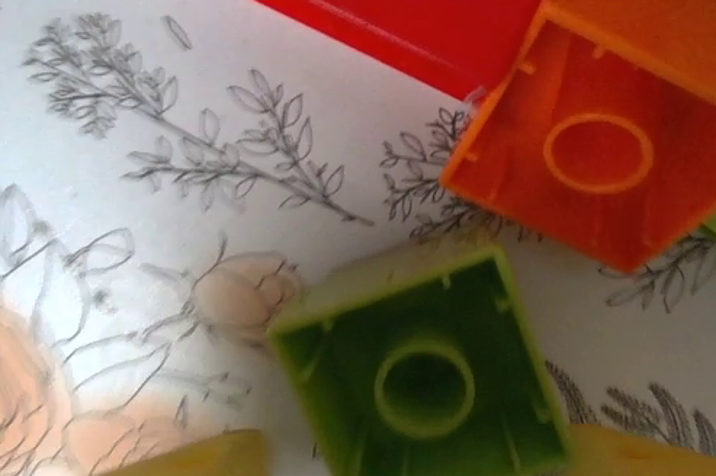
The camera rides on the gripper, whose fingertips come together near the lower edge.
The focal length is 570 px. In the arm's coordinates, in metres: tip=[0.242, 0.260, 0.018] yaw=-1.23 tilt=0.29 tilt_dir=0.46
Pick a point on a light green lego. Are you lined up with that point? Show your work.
Light green lego: at (420, 391)
Where the gripper would land: (415, 453)
Gap right in the picture ~ 0.002 m
Gap up in the picture ~ 0.014 m
Picture right, in the arm's axes = (cos(yaw), sin(yaw)) = (cos(-1.23), sin(-1.23)) = (0.334, -0.942)
Picture up, in the arm's axes = (-sin(yaw), cos(yaw)) = (0.942, 0.334)
Move = gap right * picture right + gap up * picture up = 0.002 * (0.334, -0.942) + 0.014 * (0.942, 0.334) = (0.014, 0.003) m
Goal = tip + move = (0.242, 0.260) + (0.014, 0.003) = (0.256, 0.263) m
Length of the move = sqrt(0.014**2 + 0.003**2) = 0.014 m
Lined up (within 0.02 m)? 0.014 < 0.02, so yes
